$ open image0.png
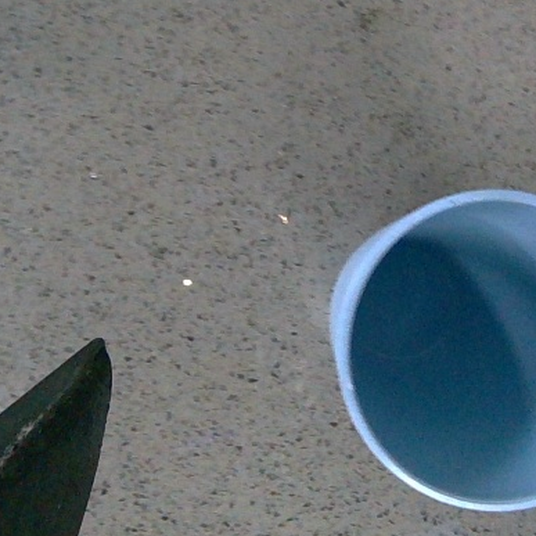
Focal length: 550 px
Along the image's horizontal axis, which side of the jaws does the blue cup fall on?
right
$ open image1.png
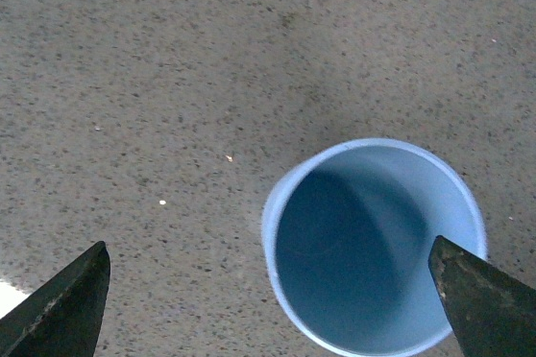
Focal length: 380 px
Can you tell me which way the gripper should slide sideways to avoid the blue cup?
left
